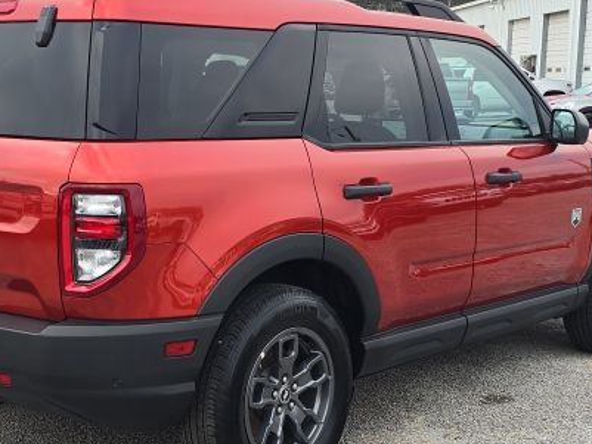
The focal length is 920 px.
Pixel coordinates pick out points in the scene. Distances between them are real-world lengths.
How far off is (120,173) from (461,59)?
2.14m

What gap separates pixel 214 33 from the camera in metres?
3.24

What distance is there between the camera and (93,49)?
2953mm

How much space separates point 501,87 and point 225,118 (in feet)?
6.43

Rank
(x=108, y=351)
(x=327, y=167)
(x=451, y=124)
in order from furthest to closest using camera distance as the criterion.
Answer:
(x=451, y=124), (x=327, y=167), (x=108, y=351)

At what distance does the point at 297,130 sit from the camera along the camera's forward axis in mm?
3443

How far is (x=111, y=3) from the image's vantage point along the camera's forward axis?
2.98 metres

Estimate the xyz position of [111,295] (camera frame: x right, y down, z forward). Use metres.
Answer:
(-0.58, 0.23, 2.85)

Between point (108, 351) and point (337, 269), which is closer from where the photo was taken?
point (108, 351)

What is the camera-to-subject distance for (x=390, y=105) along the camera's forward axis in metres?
3.92

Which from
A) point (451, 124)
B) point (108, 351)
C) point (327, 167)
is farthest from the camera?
point (451, 124)

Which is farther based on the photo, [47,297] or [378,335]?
[378,335]

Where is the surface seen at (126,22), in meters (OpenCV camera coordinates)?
(-0.55, -0.65, 2.98)

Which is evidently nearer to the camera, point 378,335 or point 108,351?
point 108,351

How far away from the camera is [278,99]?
339cm

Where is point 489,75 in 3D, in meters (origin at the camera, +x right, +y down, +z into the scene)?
(0.96, -0.72, 4.63)

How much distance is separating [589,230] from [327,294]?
1.94 m

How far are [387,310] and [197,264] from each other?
3.53 feet

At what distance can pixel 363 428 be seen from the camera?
13.7ft

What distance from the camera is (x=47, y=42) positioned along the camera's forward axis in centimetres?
303

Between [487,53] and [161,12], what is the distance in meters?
2.06

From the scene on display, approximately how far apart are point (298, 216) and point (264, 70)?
546mm

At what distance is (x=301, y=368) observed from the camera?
3.49 m
